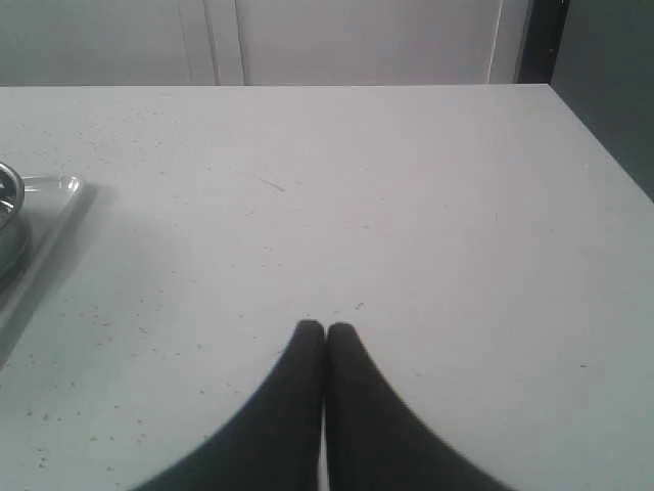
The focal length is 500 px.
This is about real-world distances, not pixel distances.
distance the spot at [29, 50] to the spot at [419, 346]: 82.9 cm
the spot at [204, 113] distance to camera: 64.5 cm
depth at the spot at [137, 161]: 54.6 cm
